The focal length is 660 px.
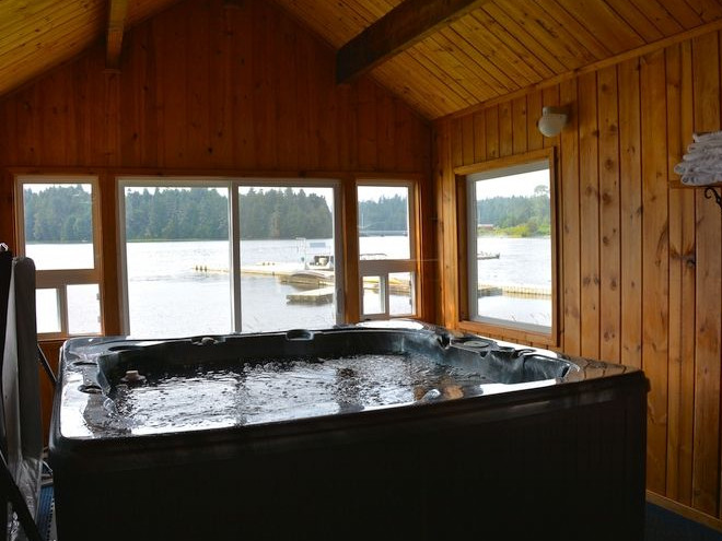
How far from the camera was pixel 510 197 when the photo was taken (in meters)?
4.08

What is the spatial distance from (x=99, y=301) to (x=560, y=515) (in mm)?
3201

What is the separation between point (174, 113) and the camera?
4224 millimetres

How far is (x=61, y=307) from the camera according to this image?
13.4 ft

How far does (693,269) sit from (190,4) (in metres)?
3.38

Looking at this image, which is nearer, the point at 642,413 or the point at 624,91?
the point at 642,413

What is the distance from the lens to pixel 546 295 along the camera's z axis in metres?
3.77

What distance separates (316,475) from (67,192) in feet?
10.5

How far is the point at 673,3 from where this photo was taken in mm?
2637

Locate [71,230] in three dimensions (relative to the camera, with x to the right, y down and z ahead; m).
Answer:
(-1.80, -0.25, 4.11)

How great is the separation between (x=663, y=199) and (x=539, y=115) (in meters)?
0.99

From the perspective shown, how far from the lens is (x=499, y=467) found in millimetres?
1800

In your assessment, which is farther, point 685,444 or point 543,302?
point 543,302

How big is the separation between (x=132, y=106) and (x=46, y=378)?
69.0 inches

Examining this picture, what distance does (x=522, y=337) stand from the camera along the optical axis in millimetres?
3869

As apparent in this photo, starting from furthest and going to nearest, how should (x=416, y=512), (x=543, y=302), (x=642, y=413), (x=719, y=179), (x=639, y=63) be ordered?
(x=543, y=302)
(x=639, y=63)
(x=719, y=179)
(x=642, y=413)
(x=416, y=512)

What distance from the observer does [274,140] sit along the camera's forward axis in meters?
4.43

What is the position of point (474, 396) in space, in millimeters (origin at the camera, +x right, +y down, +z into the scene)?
(310, 344, 1793)

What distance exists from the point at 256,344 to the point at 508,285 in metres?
1.72

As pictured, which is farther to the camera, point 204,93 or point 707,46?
point 204,93

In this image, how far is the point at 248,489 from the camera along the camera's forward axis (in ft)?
5.02

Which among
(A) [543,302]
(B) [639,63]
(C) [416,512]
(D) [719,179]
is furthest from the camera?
(A) [543,302]

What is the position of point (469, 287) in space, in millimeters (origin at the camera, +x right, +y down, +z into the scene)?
(752, 121, 4528)
